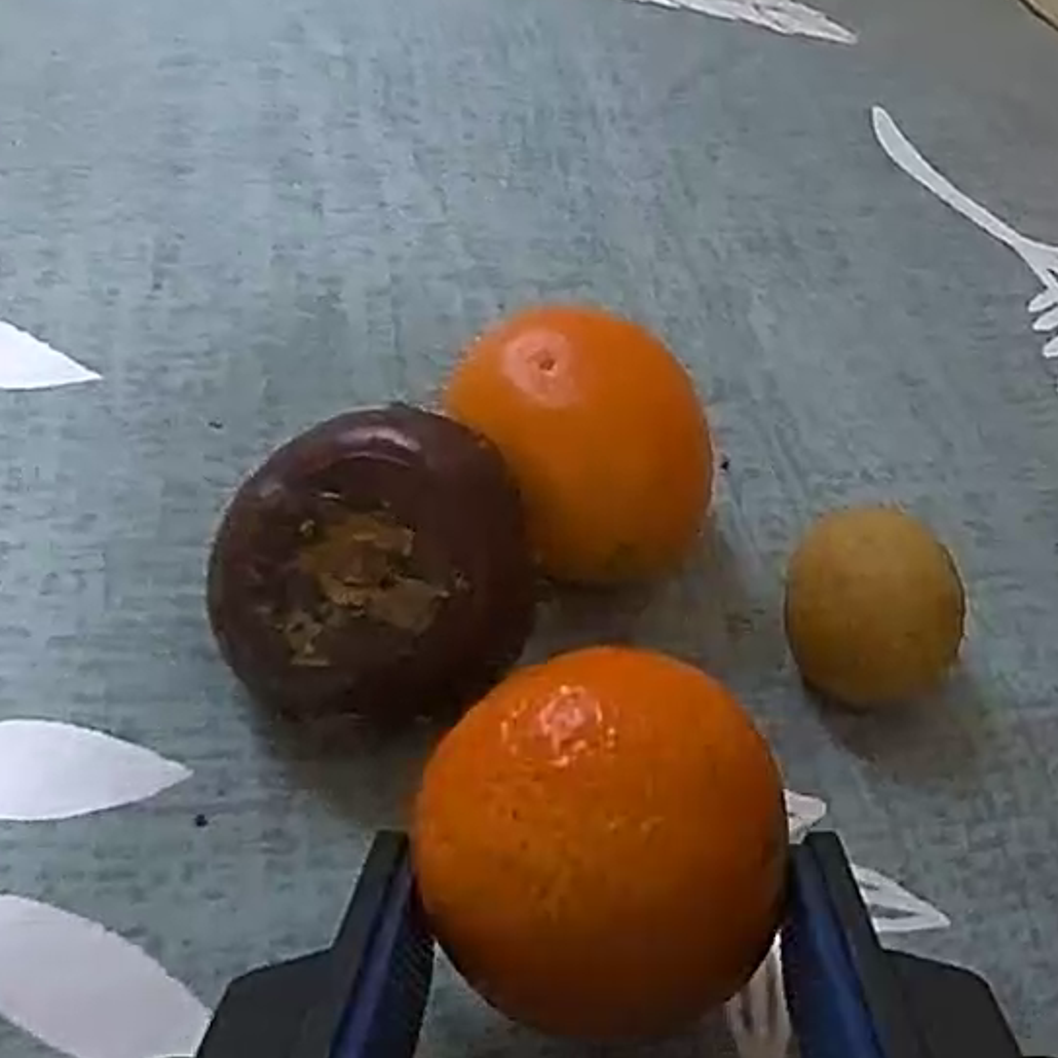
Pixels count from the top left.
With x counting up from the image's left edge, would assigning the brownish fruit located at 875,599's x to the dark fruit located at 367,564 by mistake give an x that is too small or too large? too large
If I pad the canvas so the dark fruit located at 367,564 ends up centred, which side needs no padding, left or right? right
